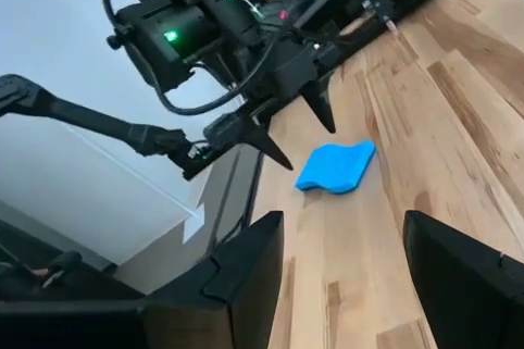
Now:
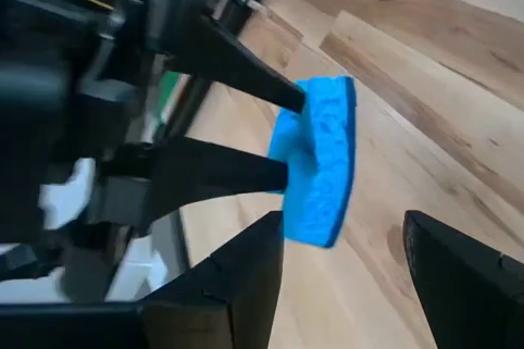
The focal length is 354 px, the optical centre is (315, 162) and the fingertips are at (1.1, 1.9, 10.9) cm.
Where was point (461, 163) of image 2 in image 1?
[488, 163]
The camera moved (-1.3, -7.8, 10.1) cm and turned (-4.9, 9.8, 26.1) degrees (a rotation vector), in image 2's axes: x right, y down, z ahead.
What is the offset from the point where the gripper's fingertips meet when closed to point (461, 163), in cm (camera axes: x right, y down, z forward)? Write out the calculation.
Same point in image 1: (488, 163)
Lens distortion: small
With the camera's turn undone = (488, 163) rotated by (4.9, -9.8, -26.1) degrees = (399, 75)
Parallax in y = 75 - 163 = -88 px
Pixels from centre = 75 - 162 = -87 px
Depth = (focal length * move down - pixels from centre * move ahead) / parallax = (354 * (-7.8) - (-87) * 10.1) / (-88) = (-2761.2 - (-878.7)) / (-88) = -1882.5 / (-88) = 21.4 cm
Right of the camera = (x - centre x) * depth / focal length = (461 - 315) * 21.4 / 354 = 8.8 cm
Down from the camera = (y - centre y) * depth / focal length = (163 - 162) * 21.4 / 354 = 0.1 cm
Offset = (right, down, depth) - fingertips = (8.8, 0.1, 21.4) - (1.1, 1.9, 10.9) = (7.7, -1.8, 10.5) cm
Is that point where the fingertips would close? no
